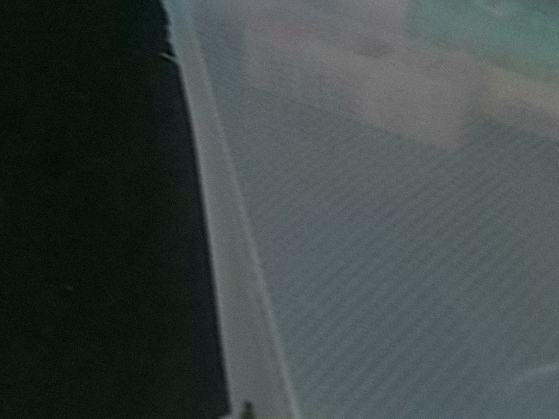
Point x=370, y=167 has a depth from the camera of 0.24 metres.
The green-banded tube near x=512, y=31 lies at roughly 0.27 metres from the camera.
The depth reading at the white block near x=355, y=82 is 0.26 metres.
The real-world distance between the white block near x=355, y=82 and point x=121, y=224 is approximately 0.07 metres.
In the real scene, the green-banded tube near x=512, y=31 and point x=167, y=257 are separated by 0.12 metres, point to point.
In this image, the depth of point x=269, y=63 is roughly 0.26 metres.
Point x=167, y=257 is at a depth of 0.26 metres.
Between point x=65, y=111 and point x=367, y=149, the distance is 0.09 metres.
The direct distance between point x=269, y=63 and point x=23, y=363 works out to 0.10 metres.
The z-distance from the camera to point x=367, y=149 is 0.24 metres.
